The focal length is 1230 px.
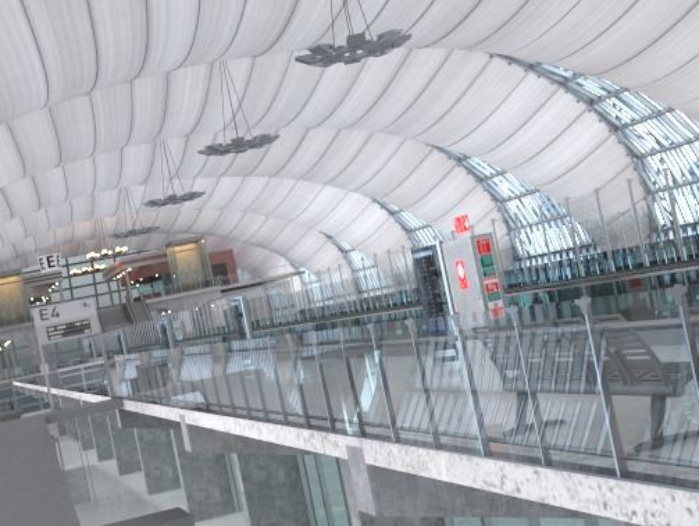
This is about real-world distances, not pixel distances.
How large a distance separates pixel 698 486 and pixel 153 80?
56227 millimetres

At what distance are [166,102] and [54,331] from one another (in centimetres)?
3357

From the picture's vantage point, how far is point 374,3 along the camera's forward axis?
48.0 metres

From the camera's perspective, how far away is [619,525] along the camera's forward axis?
42.7 feet

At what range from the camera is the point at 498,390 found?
848 centimetres

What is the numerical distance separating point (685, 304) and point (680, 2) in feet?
153

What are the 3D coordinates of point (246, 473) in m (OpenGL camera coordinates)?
(-2.65, -5.43, -31.58)

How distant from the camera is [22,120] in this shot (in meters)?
58.8

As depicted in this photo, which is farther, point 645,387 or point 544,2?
point 544,2

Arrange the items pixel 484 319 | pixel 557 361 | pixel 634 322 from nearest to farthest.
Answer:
1. pixel 634 322
2. pixel 557 361
3. pixel 484 319

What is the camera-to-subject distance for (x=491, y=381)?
857cm

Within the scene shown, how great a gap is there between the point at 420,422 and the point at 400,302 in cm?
1810

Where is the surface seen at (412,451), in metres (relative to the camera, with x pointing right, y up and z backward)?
(0.53, -1.60, -10.43)

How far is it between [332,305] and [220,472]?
10895 millimetres

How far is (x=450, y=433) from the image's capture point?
31.1 ft

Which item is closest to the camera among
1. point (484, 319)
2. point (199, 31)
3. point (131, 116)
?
point (484, 319)

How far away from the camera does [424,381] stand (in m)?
9.80

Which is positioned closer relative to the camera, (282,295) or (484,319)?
(484,319)

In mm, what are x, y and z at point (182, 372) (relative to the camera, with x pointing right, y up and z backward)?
(-2790, -1825, -20497)

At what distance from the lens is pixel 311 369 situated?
12876 mm

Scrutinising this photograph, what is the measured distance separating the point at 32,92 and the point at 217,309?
10668 mm

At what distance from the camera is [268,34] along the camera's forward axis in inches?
1909
